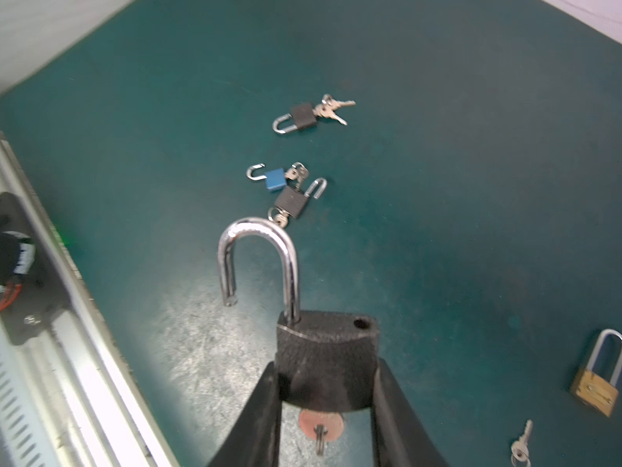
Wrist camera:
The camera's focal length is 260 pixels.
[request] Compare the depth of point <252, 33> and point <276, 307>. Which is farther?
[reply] Point <252, 33>
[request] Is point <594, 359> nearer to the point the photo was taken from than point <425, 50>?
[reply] Yes
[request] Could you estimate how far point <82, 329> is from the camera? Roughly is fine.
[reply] 33 cm
